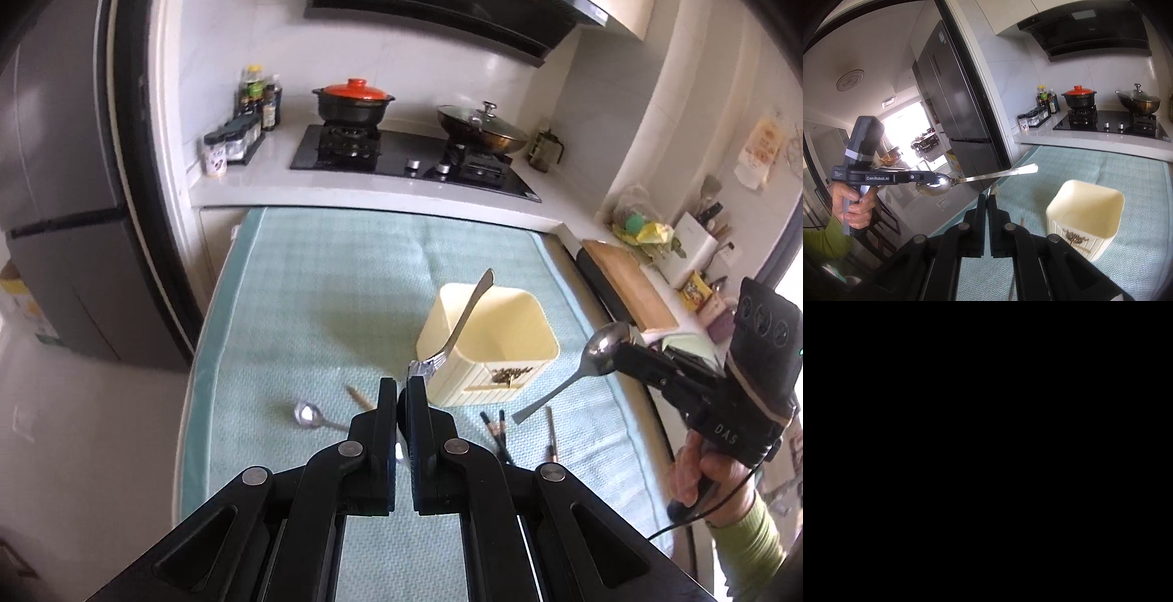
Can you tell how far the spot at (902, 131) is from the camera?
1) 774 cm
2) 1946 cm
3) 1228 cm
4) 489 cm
4
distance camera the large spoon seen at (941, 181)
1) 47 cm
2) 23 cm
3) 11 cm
2
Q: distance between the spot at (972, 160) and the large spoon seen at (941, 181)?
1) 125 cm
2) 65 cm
1
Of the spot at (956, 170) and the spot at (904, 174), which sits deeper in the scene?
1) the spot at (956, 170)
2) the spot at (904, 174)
1
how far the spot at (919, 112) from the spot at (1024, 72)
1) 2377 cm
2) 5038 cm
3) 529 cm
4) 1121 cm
3
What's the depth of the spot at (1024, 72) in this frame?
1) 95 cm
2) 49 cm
1
